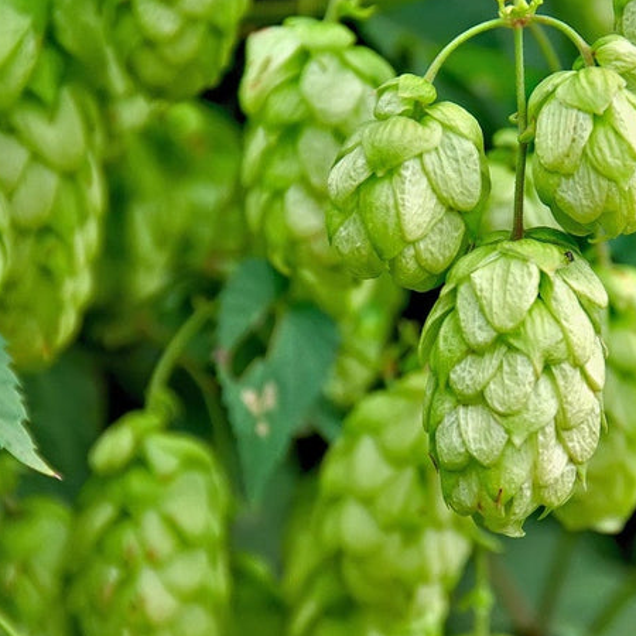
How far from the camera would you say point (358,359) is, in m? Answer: approx. 0.403 meters
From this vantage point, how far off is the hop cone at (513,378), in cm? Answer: approx. 30.1 centimeters
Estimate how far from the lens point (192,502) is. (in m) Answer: approx. 0.380 meters
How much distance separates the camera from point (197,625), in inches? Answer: approx. 14.9 inches
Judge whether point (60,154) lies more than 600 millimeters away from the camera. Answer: no
